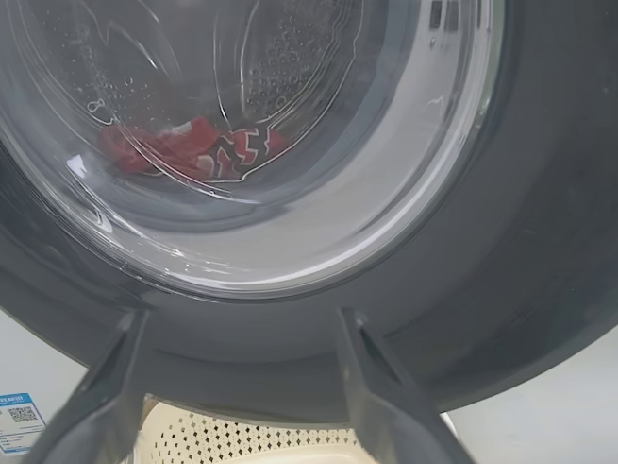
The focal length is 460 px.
Query: How far from the camera would you say the surface at (598, 435) is in inches? Just the number.
Result: 22.9
Query: Looking at this photo, what's the depth of the surface at (562, 400) in inches? Just the number.
Result: 24.5
Query: Okay, the surface at (22, 394) versus the surface at (509, 404): which one's closer to the camera?
Result: surface at (22, 394)
Query: Checking: how far is the surface at (206, 447) from the surface at (509, 404) in inches? Just the number.
Result: 15.4
